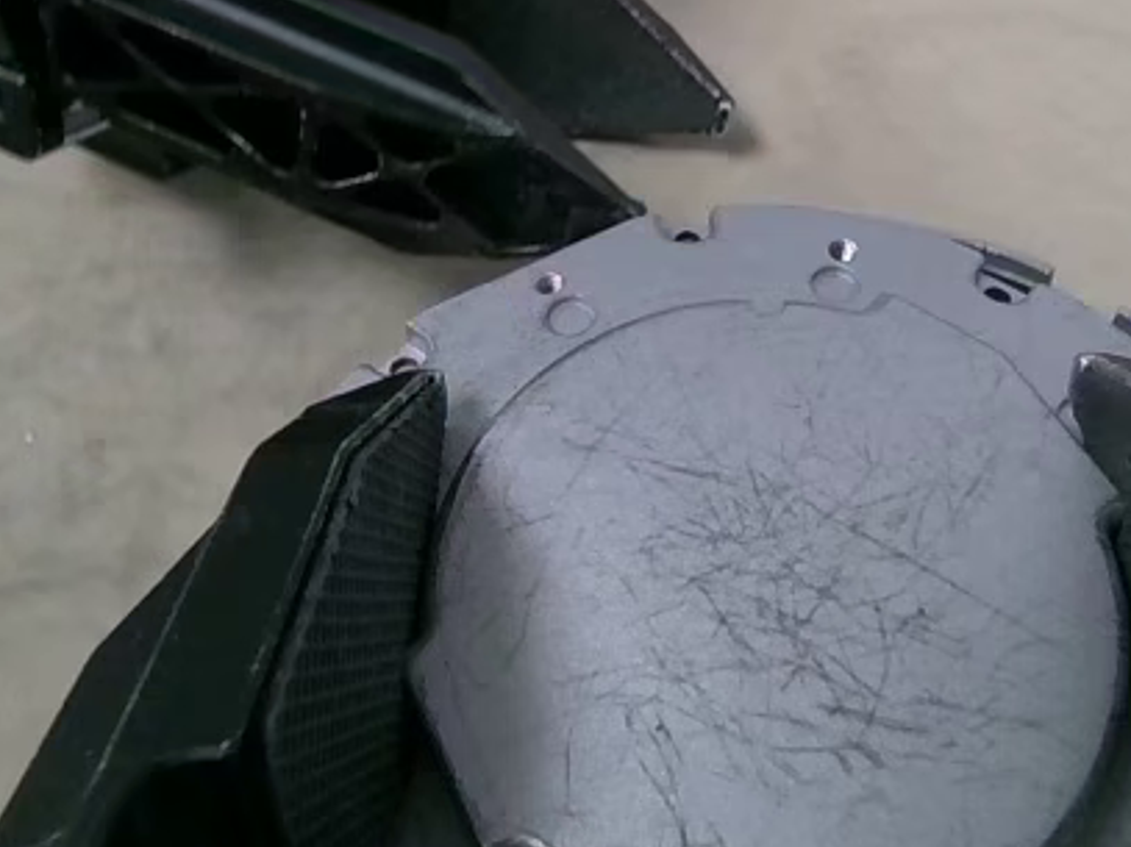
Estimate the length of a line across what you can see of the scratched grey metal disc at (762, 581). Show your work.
True size ~ 5.4 cm
Edge pixels: (438, 579), (1116, 584)
Size in the image = sqrt((1116 - 438)**2 + (584 - 579)**2) = 678 px
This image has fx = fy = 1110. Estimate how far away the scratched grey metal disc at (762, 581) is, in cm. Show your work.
Distance from the camera = focal length * true size / size in the image = 1110 * 5.4 / 678 = 8.8 cm
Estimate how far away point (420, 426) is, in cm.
9.2
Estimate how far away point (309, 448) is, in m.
0.08
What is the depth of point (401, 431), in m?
0.09
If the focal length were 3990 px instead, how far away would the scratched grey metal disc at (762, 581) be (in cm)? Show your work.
Distance from the camera = focal length * true size / size in the image = 3990 * 5.4 / 678 = 31.8 cm
